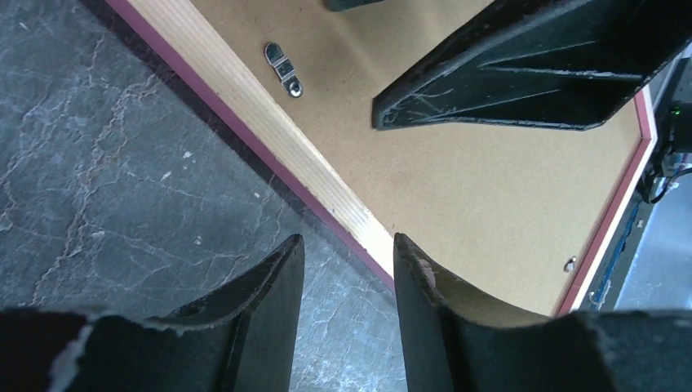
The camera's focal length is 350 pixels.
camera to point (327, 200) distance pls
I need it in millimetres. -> roughly 152 millimetres
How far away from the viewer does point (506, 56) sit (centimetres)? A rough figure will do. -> roughly 10 centimetres
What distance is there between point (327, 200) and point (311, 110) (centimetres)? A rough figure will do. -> roughly 4 centimetres
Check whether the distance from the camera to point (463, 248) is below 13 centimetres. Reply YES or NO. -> NO
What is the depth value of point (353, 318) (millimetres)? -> roughly 195 millimetres
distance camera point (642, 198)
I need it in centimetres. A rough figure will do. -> roughly 44 centimetres
